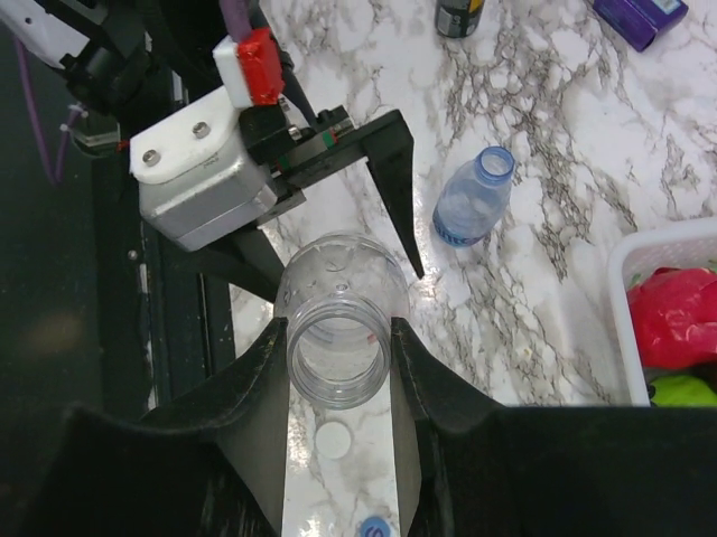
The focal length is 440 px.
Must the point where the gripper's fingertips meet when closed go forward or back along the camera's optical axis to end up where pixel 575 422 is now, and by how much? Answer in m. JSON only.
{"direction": "back", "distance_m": 0.114}

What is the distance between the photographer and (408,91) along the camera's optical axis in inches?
21.41

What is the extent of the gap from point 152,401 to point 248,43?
0.470m

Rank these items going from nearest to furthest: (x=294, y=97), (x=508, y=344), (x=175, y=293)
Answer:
(x=294, y=97) → (x=508, y=344) → (x=175, y=293)

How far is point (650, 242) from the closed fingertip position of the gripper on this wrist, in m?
0.359

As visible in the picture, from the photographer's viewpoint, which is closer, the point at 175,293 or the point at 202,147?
the point at 202,147

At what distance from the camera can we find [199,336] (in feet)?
1.682

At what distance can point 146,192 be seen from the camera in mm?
147

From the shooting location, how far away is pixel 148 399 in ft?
1.639

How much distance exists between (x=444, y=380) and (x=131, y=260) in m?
0.526

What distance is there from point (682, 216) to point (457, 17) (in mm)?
345

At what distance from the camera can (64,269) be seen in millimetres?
535

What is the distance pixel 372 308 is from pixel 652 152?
51.3 cm

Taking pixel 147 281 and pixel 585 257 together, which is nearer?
pixel 585 257

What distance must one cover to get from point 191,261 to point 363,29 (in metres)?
0.473

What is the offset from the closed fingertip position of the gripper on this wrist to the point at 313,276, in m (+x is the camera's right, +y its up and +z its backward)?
(-0.012, 0.017, -0.017)

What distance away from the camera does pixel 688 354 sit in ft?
1.273

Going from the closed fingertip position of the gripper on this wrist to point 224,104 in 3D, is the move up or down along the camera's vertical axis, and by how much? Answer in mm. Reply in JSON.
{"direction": "up", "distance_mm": 77}

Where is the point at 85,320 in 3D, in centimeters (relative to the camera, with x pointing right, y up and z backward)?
(-33.0, -6.0, -52.2)

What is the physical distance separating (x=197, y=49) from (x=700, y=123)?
22.39 inches

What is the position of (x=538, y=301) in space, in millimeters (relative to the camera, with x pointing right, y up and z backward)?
(197, -34, -489)

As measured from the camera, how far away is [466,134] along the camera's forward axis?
0.528 meters

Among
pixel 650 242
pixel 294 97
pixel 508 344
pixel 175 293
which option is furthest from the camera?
pixel 175 293

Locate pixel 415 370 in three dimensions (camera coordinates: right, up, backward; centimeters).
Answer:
(1.3, -2.4, -10.4)

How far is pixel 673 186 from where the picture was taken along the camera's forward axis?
499 millimetres

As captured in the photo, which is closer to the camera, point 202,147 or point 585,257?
point 202,147

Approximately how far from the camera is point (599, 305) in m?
0.483
